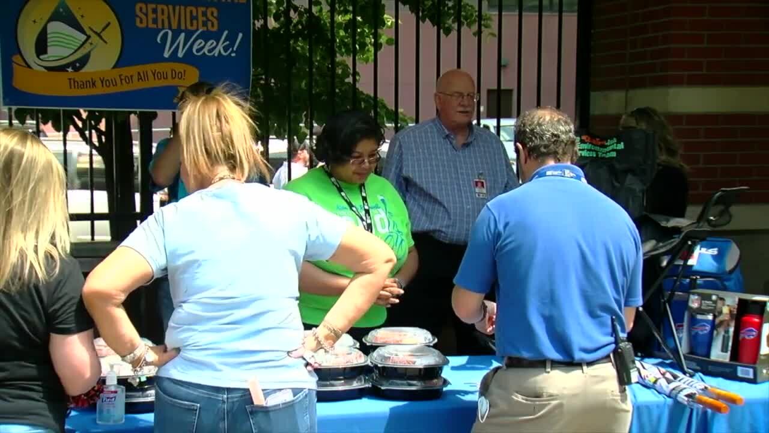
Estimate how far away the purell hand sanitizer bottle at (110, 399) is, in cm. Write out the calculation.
Endpoints: (112, 366), (110, 424)
Physical span ~ 18.2 cm
Span in the image = sqrt((112 - 110)**2 + (424 - 366)**2) = 58 px
Focal length ~ 890 px
Depth = focal length * physical span / span in the image = 890 * 18.2 / 58 = 279.3 cm
